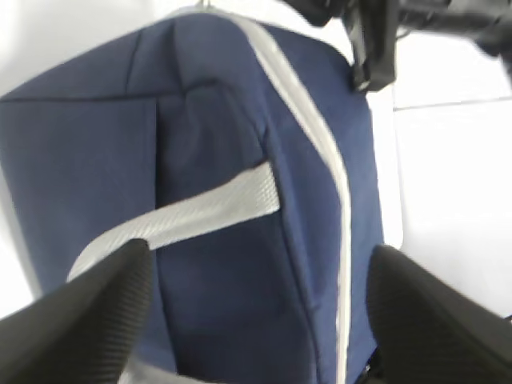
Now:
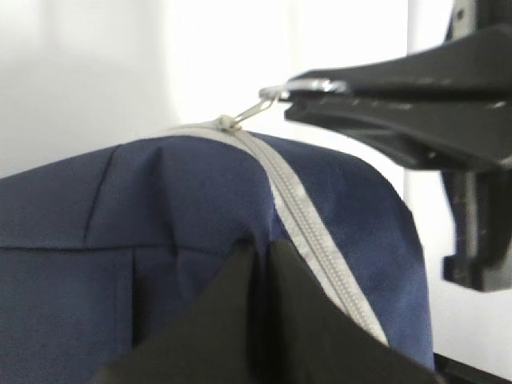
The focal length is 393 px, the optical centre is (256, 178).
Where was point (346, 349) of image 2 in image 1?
on the gripper
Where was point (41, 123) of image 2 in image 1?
[67, 44]
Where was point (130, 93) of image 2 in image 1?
[133, 28]
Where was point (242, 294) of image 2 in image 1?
on the gripper
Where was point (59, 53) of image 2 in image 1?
out of view
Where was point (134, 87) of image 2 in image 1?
[135, 24]
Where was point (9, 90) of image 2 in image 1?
[42, 17]
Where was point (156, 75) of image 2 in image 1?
[153, 16]
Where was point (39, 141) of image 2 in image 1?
[66, 57]
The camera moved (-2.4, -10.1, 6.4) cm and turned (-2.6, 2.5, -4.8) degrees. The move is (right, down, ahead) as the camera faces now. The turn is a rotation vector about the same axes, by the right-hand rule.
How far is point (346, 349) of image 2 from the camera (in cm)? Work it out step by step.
In image 1: it moves with the camera, so can't triangulate
Estimated depth ≈ 6.5 cm
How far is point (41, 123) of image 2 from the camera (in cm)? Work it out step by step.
In image 1: (67, 44)
Lens distortion: small
Corrected for the turn = (67, 44) rotated by (2.6, -2.5, 4.8) degrees = (55, 4)
Shift in y = 4 - 123 = -119 px
Pixels from centre = 4 - 178 = -174 px
Depth = (focal length × move down - pixels from centre × move ahead) / shift = (393 × (-10.1) - (-174) × 6.4) / (-119) = (-3969.3 - (-1113.6)) / (-119) = -2855.7 / (-119) = 24.0 cm
